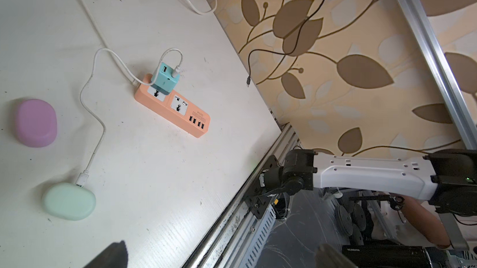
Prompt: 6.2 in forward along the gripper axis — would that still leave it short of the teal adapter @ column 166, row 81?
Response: yes

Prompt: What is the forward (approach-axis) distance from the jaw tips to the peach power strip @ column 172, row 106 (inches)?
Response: 12.4 in

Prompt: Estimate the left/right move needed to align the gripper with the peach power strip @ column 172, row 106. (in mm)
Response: left: 96 mm

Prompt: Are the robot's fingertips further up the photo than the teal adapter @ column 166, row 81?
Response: no

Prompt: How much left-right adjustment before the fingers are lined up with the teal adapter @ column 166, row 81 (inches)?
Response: left: 3.9 in

